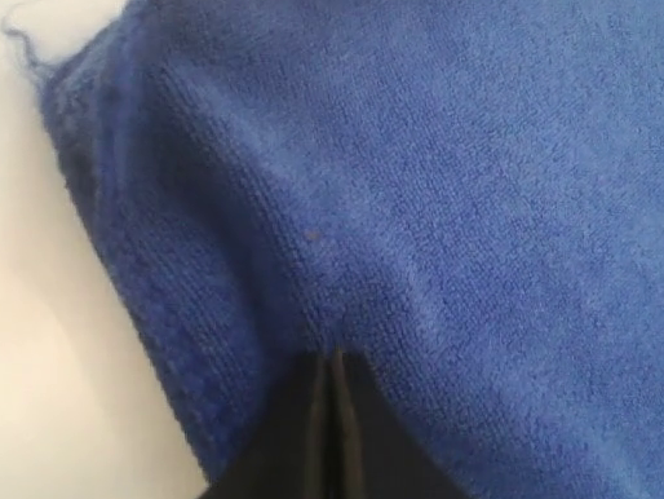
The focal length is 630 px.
Q1. Does the spot at [364, 391] lie beyond 24 cm of the camera?
Options: No | Yes
A1. No

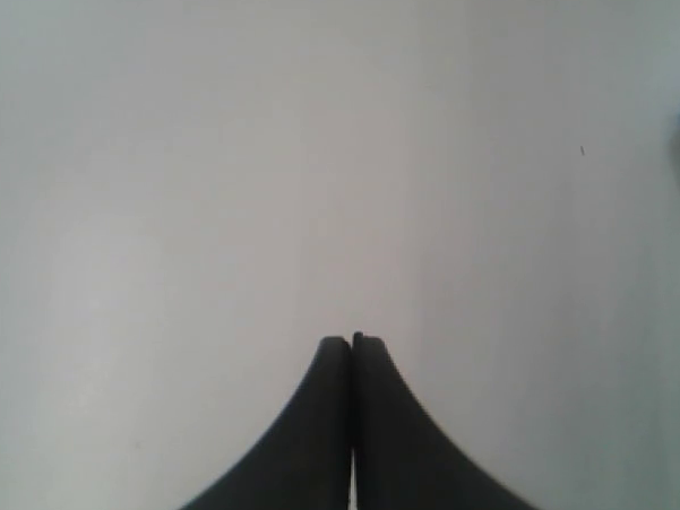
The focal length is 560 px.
Q2. Does the spot at [69, 373] lie beyond 20 cm of the camera?
Options: No | Yes
A2. Yes

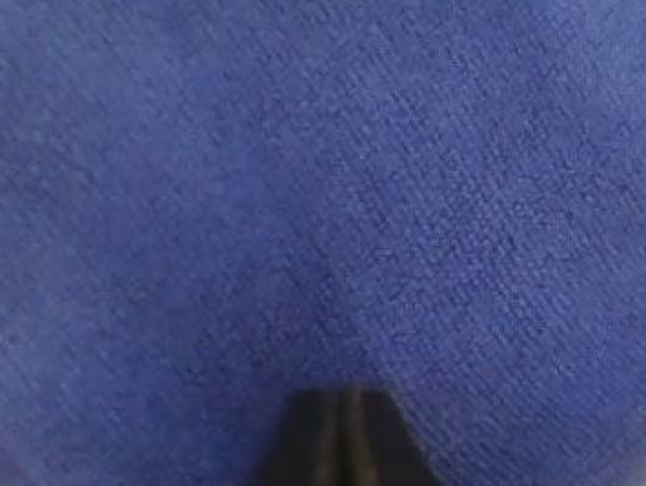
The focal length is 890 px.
Q3. Does the spot at [586, 301] lie beyond 30 cm of the camera?
Options: Yes | No
A3. No

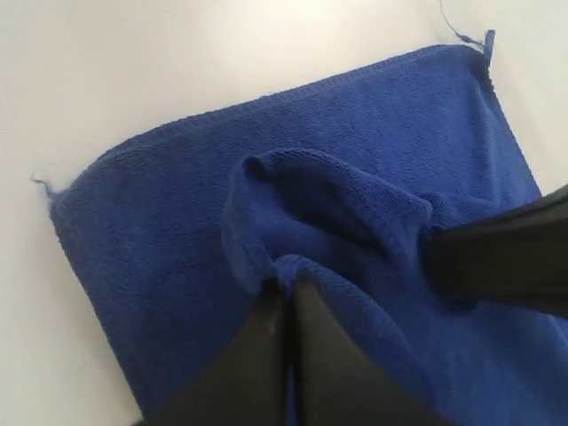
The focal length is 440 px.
Q4. Does the spot at [542, 126] lie beyond 20 cm of the camera?
Options: No | Yes
A4. Yes

